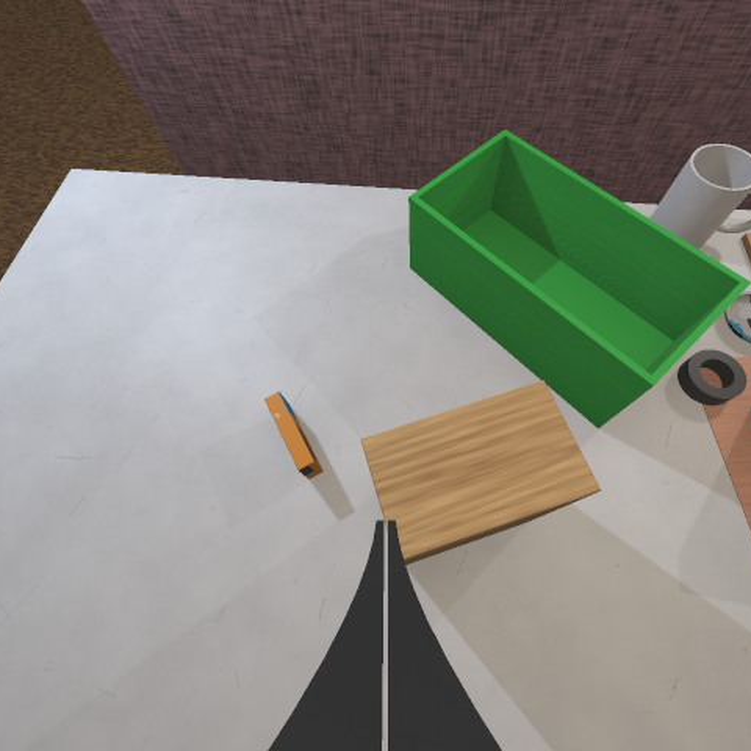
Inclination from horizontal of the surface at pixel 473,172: 90°
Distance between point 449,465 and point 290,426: 0.20 m
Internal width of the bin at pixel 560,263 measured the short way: 0.13 m
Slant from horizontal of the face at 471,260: 90°
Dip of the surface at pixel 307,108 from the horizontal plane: 90°
